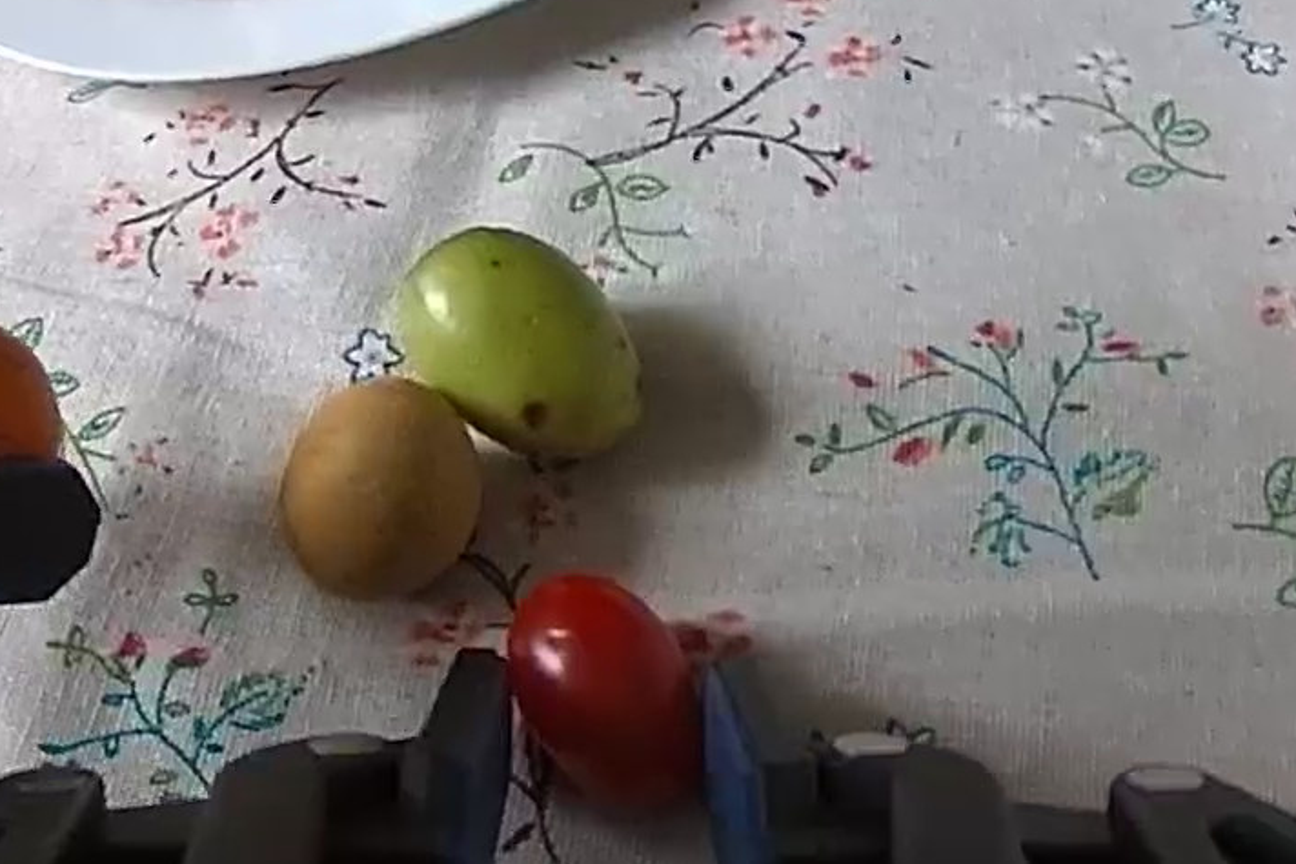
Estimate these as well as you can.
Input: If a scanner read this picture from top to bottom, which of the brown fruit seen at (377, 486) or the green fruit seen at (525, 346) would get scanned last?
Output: The brown fruit.
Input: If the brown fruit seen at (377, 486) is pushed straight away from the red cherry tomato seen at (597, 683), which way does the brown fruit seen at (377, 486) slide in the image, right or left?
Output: Left.
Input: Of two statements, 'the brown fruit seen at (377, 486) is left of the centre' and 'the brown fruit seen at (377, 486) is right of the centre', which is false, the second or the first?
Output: The second.
